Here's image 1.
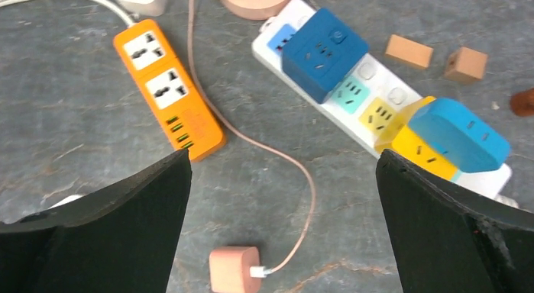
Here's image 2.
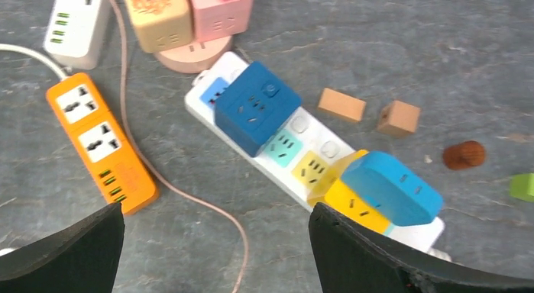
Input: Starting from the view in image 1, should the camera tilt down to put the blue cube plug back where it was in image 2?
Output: no
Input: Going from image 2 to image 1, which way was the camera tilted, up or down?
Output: down
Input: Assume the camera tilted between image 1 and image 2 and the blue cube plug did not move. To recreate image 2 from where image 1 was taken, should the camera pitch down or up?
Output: up
